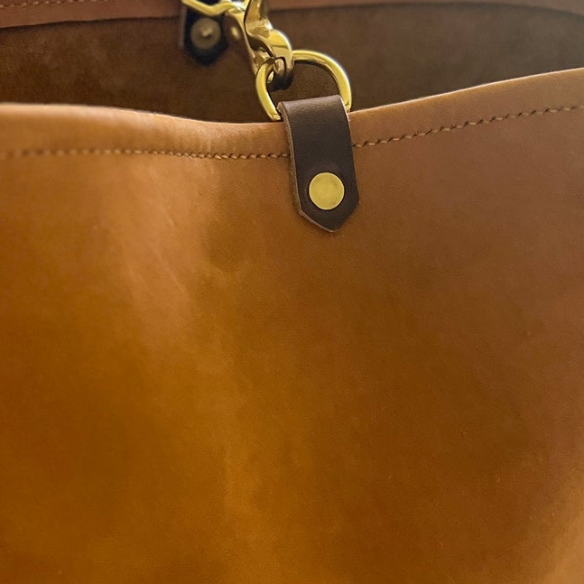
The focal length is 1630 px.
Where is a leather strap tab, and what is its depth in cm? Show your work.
Position in the image: (321, 160)
Edge pixels: (310, 97), (331, 229)
Span in pixels = √((331 - 310)² + (229 - 97)²) = 134 px
Actual span ≈ 4.0 cm
Depth = focal length × actual span / span in pixels = 1630 × 4.0 / 134 = 48.7 cm
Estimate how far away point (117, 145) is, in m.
0.469
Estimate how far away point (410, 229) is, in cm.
50.9
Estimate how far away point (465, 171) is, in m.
0.509
